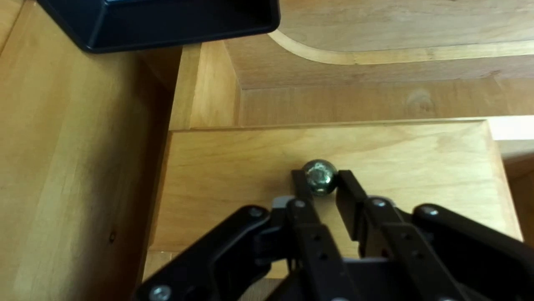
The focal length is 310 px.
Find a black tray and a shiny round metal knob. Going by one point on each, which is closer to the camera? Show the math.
Black tray: at (183, 35), depth ≈ 25.1 cm
Shiny round metal knob: at (320, 176), depth ≈ 16.8 cm
Depths: 16.8 < 25.1
Closer to the camera: shiny round metal knob
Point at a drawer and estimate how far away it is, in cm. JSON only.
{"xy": [233, 167], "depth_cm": 19.6}
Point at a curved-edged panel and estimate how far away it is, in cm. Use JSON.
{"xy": [396, 29], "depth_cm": 32.4}
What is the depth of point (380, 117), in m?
0.369
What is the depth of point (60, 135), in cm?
24.0
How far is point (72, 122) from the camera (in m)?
0.251
